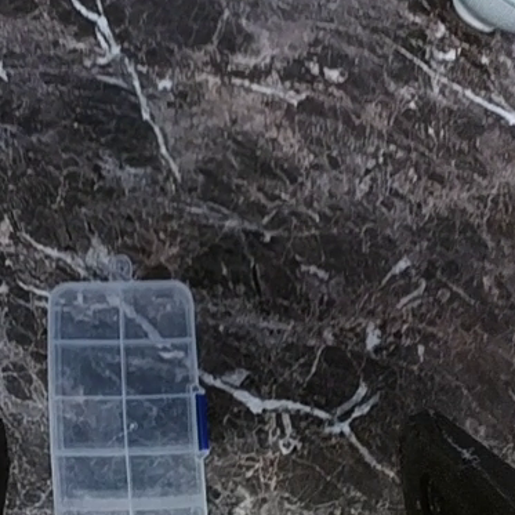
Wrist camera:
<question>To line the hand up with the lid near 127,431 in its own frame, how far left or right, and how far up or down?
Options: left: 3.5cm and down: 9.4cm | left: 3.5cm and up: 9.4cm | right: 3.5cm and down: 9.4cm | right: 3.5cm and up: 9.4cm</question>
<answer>left: 3.5cm and down: 9.4cm</answer>
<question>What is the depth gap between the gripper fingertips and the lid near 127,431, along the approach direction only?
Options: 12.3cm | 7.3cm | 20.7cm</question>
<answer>7.3cm</answer>
